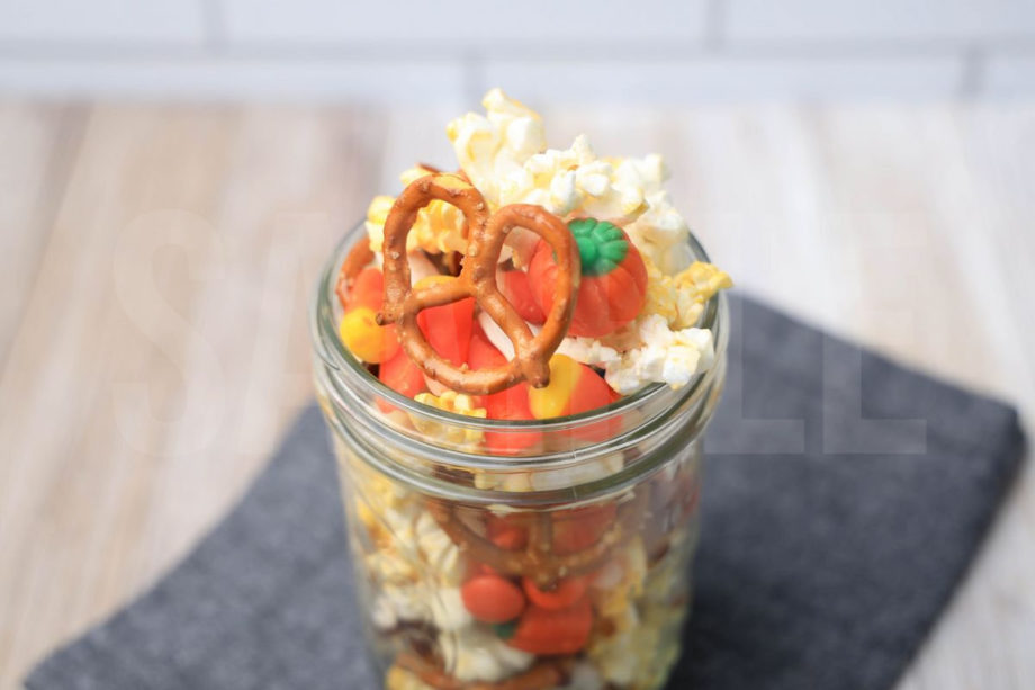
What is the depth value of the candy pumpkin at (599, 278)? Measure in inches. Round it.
13in
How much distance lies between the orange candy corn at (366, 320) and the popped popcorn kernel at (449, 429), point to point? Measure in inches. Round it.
1in
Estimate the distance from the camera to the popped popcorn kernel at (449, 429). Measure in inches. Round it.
13in
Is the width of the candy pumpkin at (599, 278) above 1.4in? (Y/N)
N
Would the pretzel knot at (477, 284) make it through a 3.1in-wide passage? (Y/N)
Y
